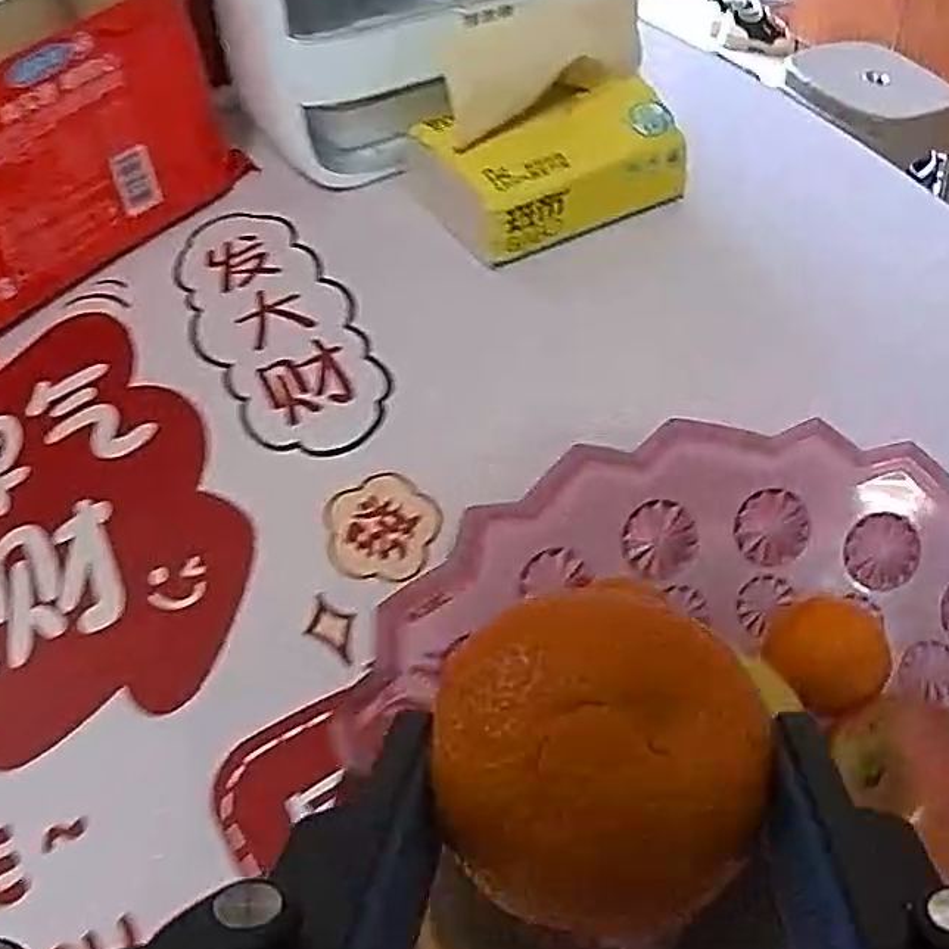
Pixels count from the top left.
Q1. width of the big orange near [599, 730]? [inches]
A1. 1.6 inches.

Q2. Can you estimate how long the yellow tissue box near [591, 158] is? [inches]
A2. 6.0 inches.

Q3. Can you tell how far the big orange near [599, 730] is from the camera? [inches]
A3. 3.8 inches.

